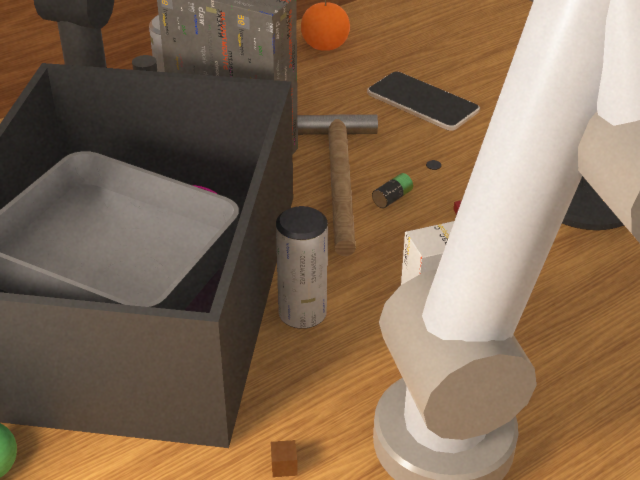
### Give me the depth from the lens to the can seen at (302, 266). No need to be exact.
1.03 meters

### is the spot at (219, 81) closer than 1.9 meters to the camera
yes

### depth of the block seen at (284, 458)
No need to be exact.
0.93 meters

